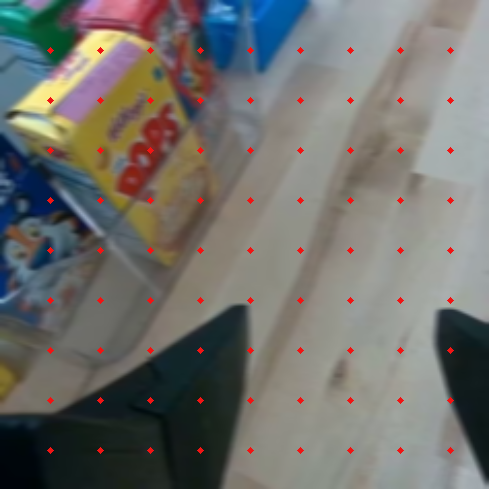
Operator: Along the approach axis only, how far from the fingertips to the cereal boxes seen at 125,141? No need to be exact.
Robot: About 5 inches.
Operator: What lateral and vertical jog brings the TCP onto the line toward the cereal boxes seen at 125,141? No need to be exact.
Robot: 4 inches to the left and 1 inch up should do it.
